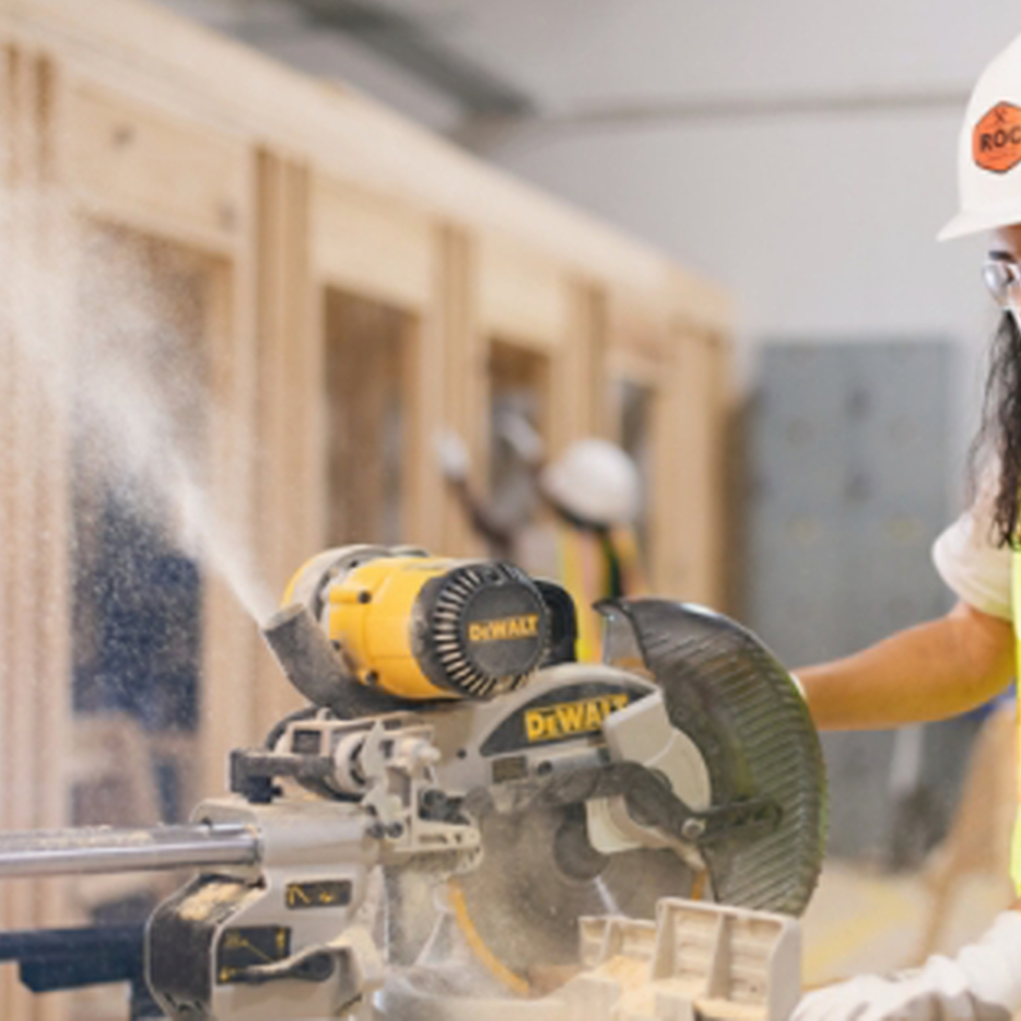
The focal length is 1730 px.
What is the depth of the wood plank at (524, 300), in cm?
495.3
